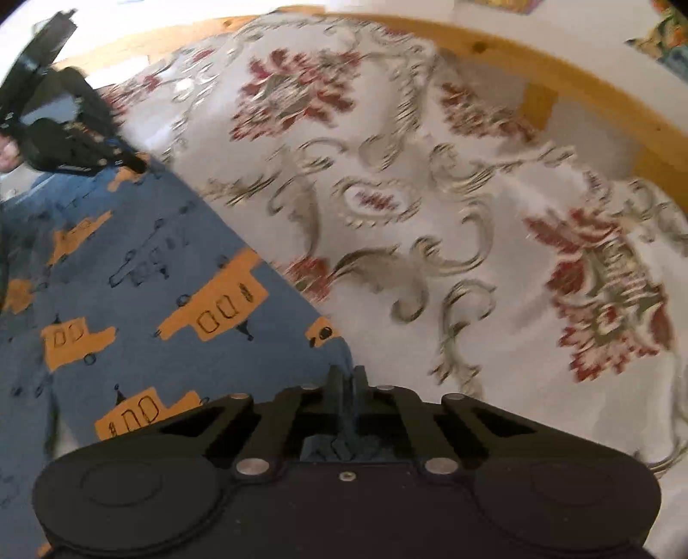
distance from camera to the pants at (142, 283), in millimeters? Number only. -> 210
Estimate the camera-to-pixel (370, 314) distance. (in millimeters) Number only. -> 224
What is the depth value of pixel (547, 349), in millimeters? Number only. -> 177
